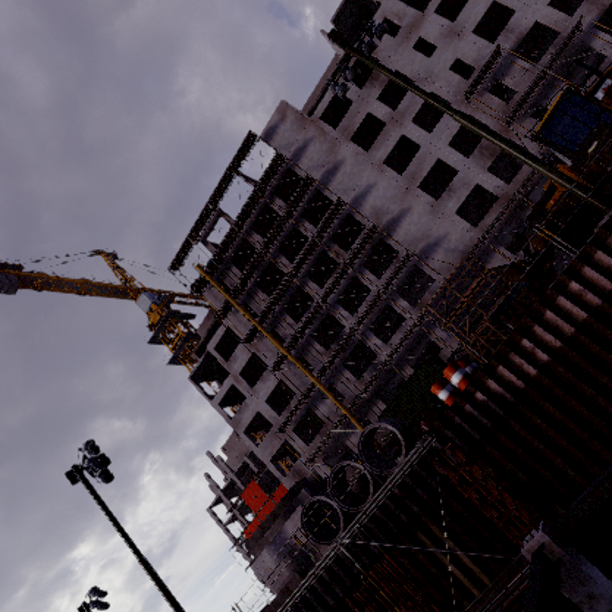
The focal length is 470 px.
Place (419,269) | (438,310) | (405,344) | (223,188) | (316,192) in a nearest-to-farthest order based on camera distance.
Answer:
(438,310) < (405,344) < (419,269) < (316,192) < (223,188)

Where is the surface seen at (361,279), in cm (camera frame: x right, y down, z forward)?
(504, -229, 4120)

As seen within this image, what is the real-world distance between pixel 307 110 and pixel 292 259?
17.9 metres

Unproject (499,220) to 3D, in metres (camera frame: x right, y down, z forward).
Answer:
(15.07, -6.59, 35.44)

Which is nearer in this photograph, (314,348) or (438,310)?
(438,310)

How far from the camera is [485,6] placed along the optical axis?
37715 millimetres

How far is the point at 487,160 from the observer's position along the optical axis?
36539 mm

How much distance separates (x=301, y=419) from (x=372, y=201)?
20.6 metres

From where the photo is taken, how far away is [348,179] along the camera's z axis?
42611mm

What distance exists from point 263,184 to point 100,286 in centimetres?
3224

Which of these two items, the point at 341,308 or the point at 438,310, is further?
the point at 341,308

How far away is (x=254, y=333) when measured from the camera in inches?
1794

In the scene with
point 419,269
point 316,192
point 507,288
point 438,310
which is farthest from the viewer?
point 316,192

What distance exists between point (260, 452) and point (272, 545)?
25.5 m

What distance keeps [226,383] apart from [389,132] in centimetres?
2803

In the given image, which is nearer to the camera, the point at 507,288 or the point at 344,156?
the point at 507,288

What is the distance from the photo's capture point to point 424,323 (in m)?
38.0

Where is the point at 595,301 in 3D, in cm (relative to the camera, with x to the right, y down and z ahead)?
(773, -14, 1180)

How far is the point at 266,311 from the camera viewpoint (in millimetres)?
44547

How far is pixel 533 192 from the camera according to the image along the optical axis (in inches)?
1454

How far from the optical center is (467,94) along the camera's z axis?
118 ft

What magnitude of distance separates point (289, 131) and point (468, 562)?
136 ft

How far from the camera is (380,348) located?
1565 inches
